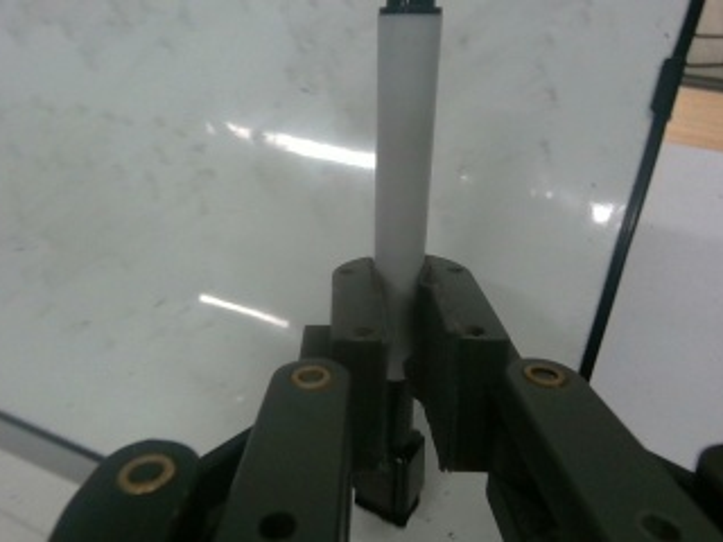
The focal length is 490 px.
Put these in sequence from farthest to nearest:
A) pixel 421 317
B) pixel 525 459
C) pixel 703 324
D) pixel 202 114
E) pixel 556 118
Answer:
1. pixel 703 324
2. pixel 202 114
3. pixel 556 118
4. pixel 421 317
5. pixel 525 459

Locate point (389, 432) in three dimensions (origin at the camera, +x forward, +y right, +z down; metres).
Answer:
(0.100, 0.006, 0.033)

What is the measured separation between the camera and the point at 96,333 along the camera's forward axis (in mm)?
157

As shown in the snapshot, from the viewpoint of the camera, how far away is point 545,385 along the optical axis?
0.069 meters

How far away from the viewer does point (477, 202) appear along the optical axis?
0.412 feet

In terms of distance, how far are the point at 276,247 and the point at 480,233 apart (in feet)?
0.185

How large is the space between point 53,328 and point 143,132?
7.3 cm

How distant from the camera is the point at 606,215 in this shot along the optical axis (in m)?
0.118

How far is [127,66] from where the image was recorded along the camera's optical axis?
0.151 meters

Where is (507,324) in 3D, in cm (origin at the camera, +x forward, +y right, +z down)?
(12.5, 3.7, 1.3)

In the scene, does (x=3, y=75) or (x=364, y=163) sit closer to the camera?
(x=364, y=163)

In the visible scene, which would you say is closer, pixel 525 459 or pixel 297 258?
pixel 525 459

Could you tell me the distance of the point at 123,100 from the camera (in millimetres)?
152

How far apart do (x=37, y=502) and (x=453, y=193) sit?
18.8cm

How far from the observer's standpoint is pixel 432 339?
8.6 centimetres

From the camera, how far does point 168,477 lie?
0.182 ft

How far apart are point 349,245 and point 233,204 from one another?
0.122 ft

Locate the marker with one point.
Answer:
(403, 145)
